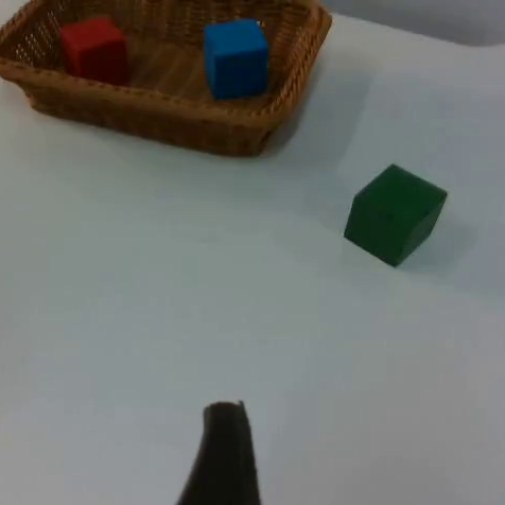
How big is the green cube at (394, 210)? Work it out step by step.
Real span: about 6.6 cm
Edges: (371, 254), (414, 174)
Span in pixels = sqrt((414 - 371)^2 + (254 - 174)^2) = 91 px
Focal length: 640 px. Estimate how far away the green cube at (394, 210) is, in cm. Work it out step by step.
Distance = focal length * real span / span in pixels = 640 * 6.6 / 91 = 46.4 cm
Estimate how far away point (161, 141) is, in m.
0.60
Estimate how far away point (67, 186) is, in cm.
56.6
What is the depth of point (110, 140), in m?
0.60
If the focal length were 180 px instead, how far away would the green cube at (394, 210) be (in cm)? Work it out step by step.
Distance = focal length * real span / span in pixels = 180 * 6.6 / 91 = 13.1 cm
